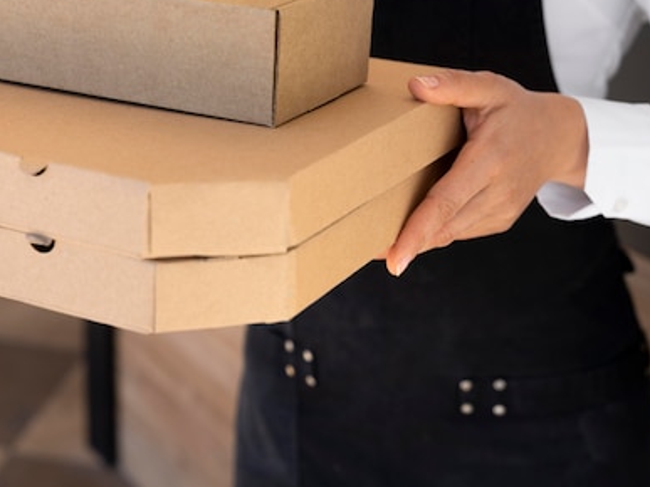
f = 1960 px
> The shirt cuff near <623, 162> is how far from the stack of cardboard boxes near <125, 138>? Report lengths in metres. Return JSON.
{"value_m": 0.40}
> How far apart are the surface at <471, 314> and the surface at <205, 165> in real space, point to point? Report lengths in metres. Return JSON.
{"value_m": 0.55}
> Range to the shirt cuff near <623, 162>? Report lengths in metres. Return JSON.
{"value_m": 1.46}
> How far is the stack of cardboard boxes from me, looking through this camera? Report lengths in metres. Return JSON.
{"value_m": 1.29}
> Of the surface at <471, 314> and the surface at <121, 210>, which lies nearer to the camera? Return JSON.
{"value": "surface at <121, 210>"}
